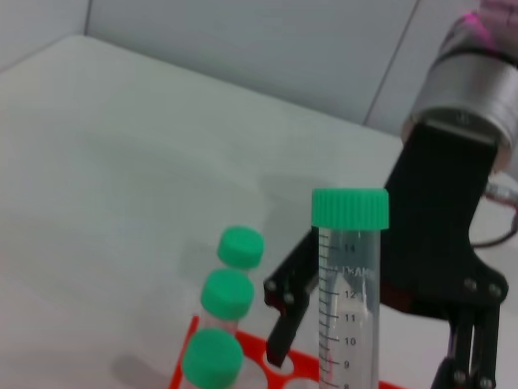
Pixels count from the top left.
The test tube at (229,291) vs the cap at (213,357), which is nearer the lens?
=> Pretty sure it's the cap.
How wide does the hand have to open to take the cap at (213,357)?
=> I'd estimate 2 cm.
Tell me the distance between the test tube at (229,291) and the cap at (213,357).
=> Around 4 cm.
